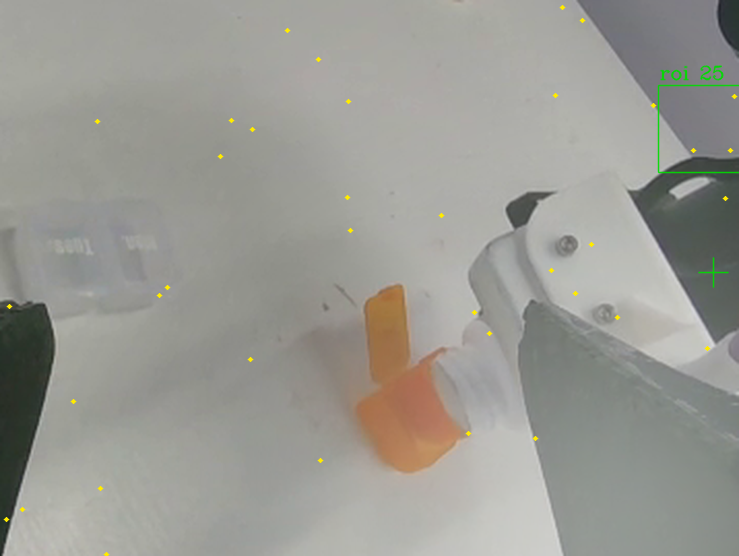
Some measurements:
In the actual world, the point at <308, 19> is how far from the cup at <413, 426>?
0.267 m

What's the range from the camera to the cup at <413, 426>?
0.356 m

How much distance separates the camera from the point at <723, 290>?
0.270 m

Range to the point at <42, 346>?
0.143 m

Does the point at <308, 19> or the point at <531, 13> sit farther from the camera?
the point at <531, 13>

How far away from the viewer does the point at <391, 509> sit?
0.360 m

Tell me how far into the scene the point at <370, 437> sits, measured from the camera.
0.370 m

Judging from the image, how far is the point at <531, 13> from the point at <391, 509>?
0.486 m

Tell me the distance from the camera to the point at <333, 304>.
0.394 m

